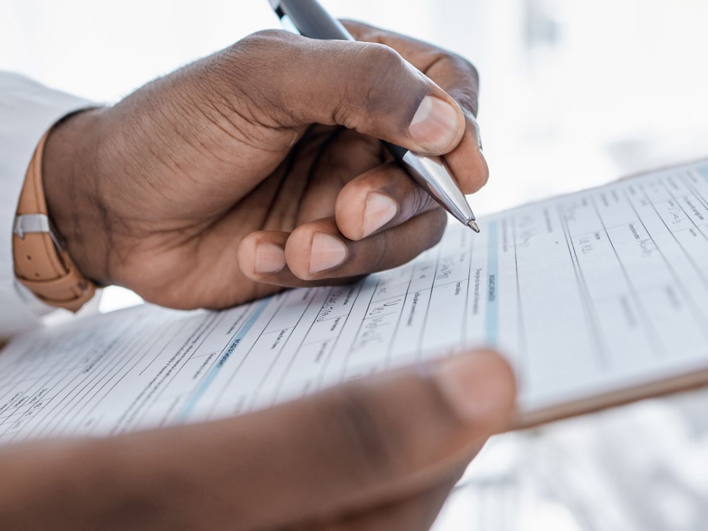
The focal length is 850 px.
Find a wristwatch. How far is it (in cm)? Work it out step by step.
Location: (44, 247)
Edge pixels: (42, 136), (61, 307)
Span in the image = √((61 − 42)² + (307 − 136)²) = 172 px
Actual span ≈ 6.5 cm
Depth = focal length × actual span ÷ span in the image = 850 × 6.5 ÷ 172 = 32.1 cm
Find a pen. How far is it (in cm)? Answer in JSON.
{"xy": [329, 27], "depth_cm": 31.2}
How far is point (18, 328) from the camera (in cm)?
33.3
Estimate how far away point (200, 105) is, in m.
0.290
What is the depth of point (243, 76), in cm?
27.8
